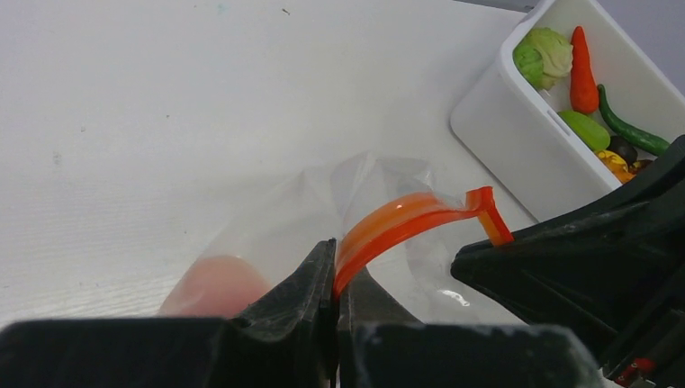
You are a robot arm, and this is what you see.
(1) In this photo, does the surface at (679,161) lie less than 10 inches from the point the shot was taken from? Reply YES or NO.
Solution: YES.
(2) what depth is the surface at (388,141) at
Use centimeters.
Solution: Close to 51.8 centimeters.
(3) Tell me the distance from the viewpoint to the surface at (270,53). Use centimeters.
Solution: About 49.3 centimeters.
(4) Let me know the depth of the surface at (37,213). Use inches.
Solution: Roughly 13.1 inches.
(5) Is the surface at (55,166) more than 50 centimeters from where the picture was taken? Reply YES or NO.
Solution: NO.
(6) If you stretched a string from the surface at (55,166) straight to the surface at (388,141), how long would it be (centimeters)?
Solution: Estimated: 36.0 centimeters.
